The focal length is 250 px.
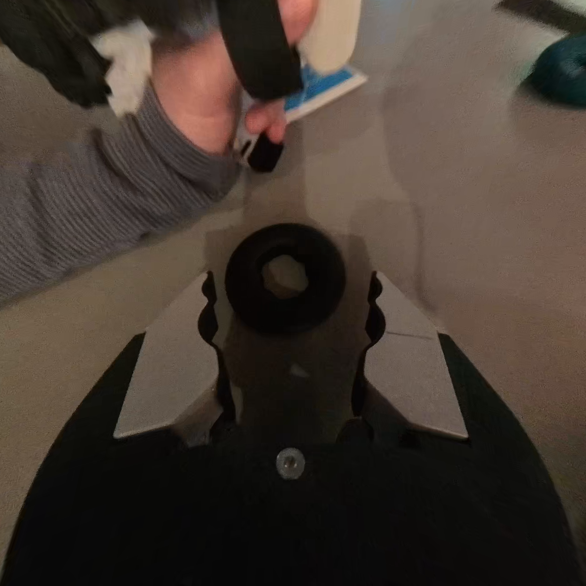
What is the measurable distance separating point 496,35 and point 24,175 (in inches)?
16.71

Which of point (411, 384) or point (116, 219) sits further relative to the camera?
point (116, 219)

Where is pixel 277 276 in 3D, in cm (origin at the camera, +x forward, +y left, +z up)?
(17.0, 1.0, 1.1)

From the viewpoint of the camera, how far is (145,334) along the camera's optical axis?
0.088m

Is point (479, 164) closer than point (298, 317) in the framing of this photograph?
No

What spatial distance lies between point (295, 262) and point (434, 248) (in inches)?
3.77

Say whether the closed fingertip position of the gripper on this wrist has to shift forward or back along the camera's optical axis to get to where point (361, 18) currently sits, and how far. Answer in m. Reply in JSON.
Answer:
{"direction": "forward", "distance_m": 0.130}

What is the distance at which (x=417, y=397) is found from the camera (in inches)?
2.63

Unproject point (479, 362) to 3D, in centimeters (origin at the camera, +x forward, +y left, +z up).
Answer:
(14.0, -10.6, -4.0)

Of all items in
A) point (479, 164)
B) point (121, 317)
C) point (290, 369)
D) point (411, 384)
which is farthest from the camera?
point (479, 164)

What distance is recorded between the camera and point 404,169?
197mm

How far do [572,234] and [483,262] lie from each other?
0.208ft

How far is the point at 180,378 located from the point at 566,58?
358 millimetres

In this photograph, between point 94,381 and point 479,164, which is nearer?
point 94,381

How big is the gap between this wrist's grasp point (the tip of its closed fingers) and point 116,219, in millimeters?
115

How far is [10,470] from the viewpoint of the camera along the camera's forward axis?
0.140 meters

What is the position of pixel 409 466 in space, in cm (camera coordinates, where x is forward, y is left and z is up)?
(4.9, -2.3, -3.5)

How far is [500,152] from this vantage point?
19.4 centimetres

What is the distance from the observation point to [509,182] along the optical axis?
0.601 feet

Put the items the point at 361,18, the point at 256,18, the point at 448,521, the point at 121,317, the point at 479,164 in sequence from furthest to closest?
the point at 361,18
the point at 479,164
the point at 121,317
the point at 256,18
the point at 448,521

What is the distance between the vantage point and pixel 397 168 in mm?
197

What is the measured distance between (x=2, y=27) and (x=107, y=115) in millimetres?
194

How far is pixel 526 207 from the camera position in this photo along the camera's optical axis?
0.174 m

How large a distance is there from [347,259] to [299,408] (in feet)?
0.330

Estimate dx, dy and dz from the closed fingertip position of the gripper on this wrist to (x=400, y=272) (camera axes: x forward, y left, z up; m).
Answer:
(0.011, -0.072, 0.000)

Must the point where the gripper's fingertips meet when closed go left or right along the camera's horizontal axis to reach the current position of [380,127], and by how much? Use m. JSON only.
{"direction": "right", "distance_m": 0.077}

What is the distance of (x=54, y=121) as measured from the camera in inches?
10.73
